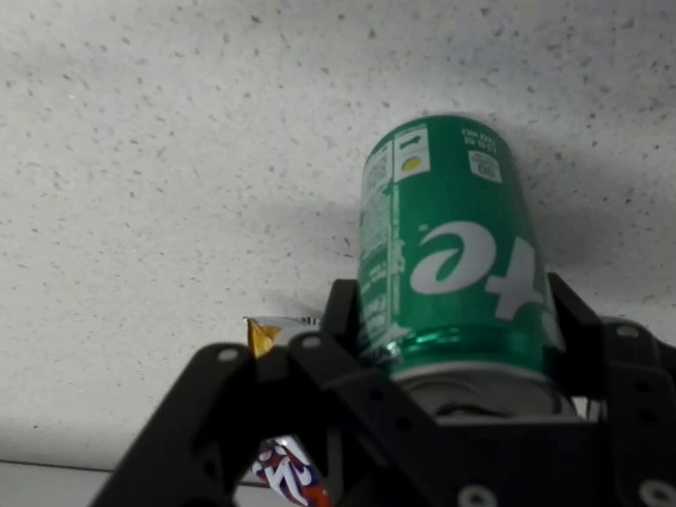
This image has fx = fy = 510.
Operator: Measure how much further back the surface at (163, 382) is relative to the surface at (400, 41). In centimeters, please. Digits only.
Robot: 17
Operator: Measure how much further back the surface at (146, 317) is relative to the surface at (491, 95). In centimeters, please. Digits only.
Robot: 12
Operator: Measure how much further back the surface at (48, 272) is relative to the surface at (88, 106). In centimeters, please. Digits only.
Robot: 8
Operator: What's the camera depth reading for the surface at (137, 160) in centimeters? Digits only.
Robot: 22
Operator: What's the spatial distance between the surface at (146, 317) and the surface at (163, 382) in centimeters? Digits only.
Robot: 7
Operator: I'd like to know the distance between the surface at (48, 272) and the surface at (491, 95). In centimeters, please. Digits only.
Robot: 24
